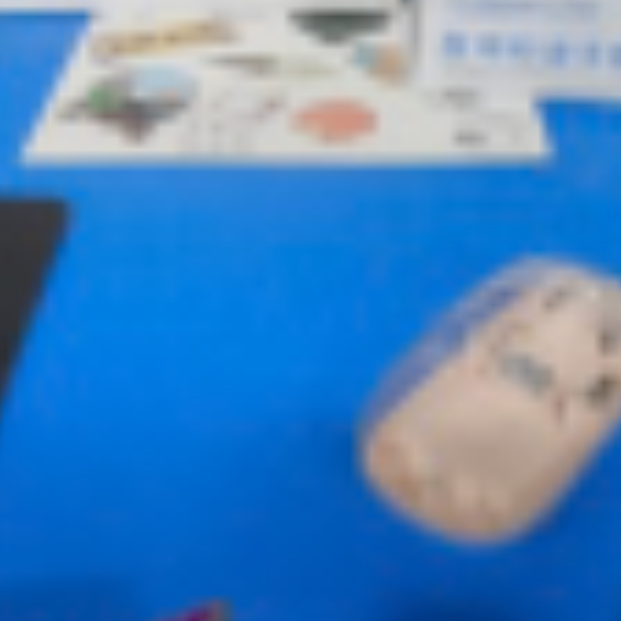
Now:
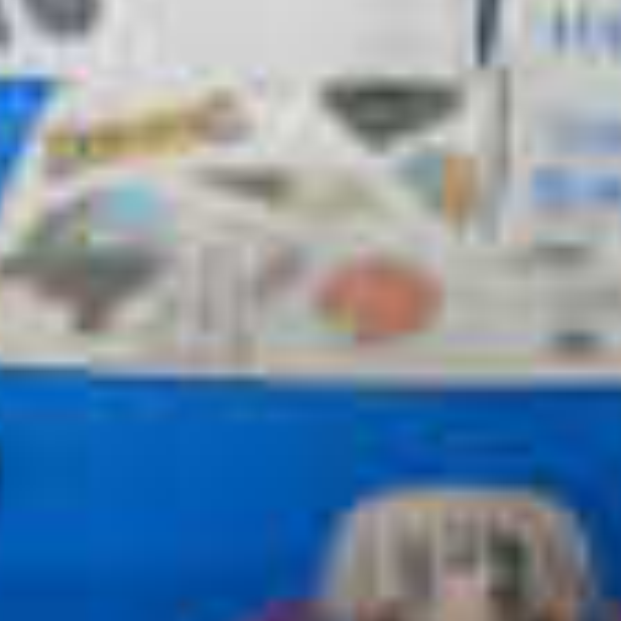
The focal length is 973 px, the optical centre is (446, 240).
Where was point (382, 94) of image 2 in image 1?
[334, 16]
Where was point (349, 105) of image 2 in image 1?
[310, 22]
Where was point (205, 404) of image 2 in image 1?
[219, 176]
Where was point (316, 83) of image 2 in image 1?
[287, 8]
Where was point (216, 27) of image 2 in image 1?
out of view
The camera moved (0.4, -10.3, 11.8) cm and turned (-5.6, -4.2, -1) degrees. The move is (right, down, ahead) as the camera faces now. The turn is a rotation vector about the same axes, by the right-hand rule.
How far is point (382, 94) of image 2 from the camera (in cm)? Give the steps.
Match in image 1: (334, 16)
Lens distortion: small
Corrected for the turn = (334, 16) rotated by (5.6, 4.2, 1) degrees = (409, -87)
Disparity in y = -87 − 94 = -181 px
Pixels from centre = -87 − 240 = -327 px
Depth = (focal length × move down − pixels from centre × move ahead) / disparity = (973 × (-10.3) − (-327) × 11.8) / (-181) = (-10021.9 − (-3858.6)) / (-181) = -6163.3 / (-181) = 34.1 cm
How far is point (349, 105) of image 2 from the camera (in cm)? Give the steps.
Match in image 1: (310, 22)
Lens distortion: small
Corrected for the turn = (310, 22) rotated by (5.6, 4.2, 1) degrees = (384, -80)
Disparity in y = -80 − 105 = -185 px
Pixels from centre = -80 − 240 = -320 px
Depth = (focal length × move down − pixels from centre × move ahead) / disparity = (973 × (-10.3) − (-320) × 11.8) / (-185) = (-10021.9 − (-3776)) / (-185) = -6245.9 / (-185) = 33.8 cm
